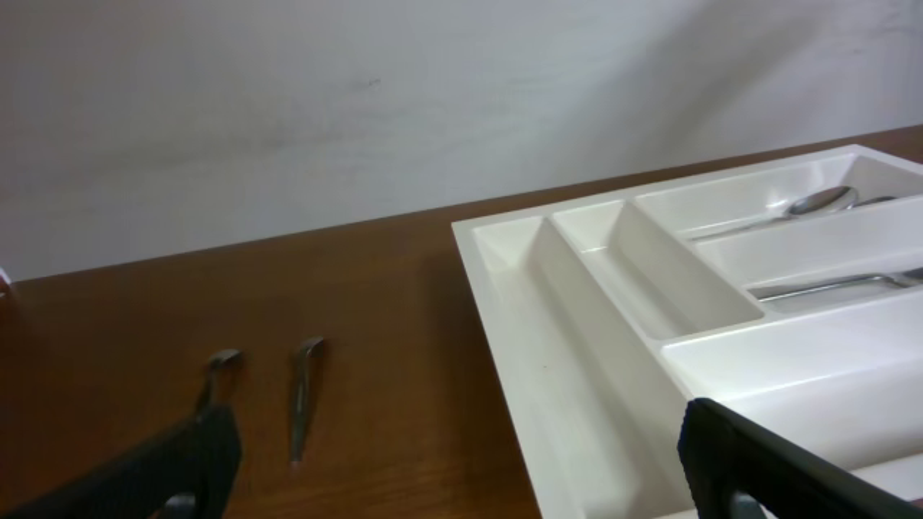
From the camera's view, which way should the gripper move to get away from the metal spoon at <309, 348>: left or right?
Answer: Right
Would cropping away the left half of the photo leave the part of the white cutlery tray at <629, 326> in it?
Answer: Yes
